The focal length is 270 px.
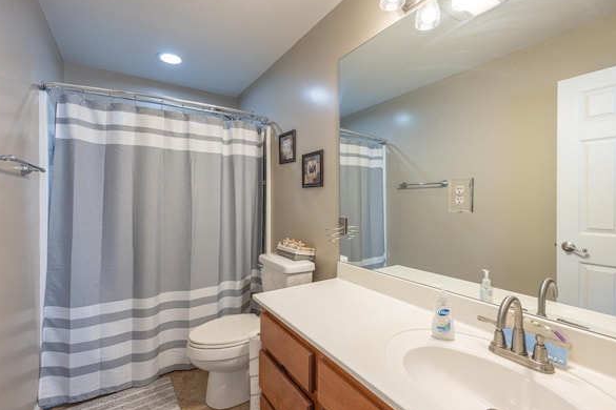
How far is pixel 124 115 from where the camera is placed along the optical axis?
175 cm

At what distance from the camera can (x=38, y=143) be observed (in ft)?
5.07

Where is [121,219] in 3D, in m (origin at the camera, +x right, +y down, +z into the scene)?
(-1.19, 0.09, 1.71)

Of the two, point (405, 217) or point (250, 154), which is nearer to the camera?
point (405, 217)

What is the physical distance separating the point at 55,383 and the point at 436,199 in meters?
2.34

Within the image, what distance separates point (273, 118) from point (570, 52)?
1.81m

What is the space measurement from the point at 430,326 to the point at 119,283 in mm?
1808

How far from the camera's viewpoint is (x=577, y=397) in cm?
61

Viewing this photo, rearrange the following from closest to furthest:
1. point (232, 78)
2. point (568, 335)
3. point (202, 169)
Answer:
1. point (568, 335)
2. point (202, 169)
3. point (232, 78)

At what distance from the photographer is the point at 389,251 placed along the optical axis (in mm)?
1378

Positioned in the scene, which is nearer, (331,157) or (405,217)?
(405,217)

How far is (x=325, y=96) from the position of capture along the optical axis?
5.46 feet

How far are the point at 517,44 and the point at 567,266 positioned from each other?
0.74 m

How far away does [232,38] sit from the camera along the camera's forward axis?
1.89 m

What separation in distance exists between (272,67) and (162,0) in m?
0.87

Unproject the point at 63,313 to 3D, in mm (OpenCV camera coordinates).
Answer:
(-1440, 644, 1576)

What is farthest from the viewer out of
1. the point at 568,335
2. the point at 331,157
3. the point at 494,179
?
the point at 331,157

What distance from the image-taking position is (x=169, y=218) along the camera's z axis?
6.22 ft

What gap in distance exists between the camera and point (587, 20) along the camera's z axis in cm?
78

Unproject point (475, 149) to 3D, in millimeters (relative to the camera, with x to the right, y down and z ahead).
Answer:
(642, -211, 1035)

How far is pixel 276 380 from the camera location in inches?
42.8

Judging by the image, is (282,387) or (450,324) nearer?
(450,324)

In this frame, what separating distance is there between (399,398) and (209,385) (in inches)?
57.4
